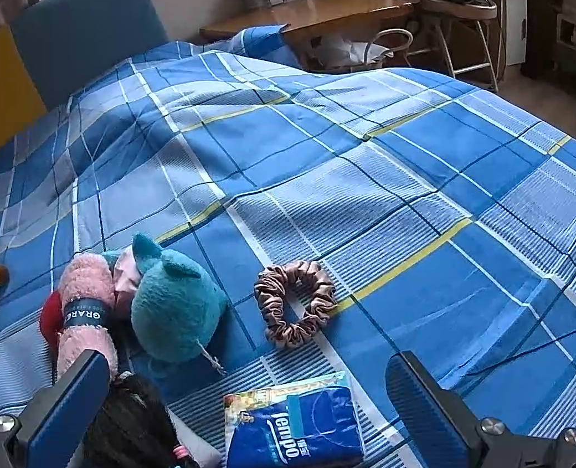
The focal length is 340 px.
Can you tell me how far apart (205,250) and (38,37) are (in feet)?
2.64

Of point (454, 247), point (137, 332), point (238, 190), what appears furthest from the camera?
point (238, 190)

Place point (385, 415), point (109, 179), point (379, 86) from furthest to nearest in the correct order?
point (379, 86)
point (109, 179)
point (385, 415)

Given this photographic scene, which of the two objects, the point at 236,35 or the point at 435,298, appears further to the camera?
the point at 236,35

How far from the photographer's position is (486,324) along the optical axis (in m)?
0.20

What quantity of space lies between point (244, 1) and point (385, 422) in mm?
1339

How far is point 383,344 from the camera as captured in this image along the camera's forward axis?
0.21 metres

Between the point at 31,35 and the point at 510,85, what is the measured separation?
6.955 feet

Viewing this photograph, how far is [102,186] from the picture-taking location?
40.5 cm

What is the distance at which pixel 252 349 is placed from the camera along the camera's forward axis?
223 mm

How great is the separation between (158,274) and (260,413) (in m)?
0.10

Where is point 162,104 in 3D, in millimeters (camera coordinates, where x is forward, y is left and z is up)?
(448, 178, 192)

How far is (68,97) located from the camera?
67.0cm

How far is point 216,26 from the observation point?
3.127 feet

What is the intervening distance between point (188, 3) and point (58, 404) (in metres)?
1.28

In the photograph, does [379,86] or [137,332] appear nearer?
[137,332]

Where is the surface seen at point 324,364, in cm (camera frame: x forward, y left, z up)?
(20.7, -2.5, -8.3)

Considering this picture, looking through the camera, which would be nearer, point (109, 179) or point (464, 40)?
point (109, 179)

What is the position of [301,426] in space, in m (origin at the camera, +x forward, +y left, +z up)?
(0.156, -0.009, -0.099)

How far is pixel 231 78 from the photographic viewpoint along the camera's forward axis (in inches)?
21.73

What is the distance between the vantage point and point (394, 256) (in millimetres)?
257

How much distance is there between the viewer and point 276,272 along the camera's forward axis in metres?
0.24

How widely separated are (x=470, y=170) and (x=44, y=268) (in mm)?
478
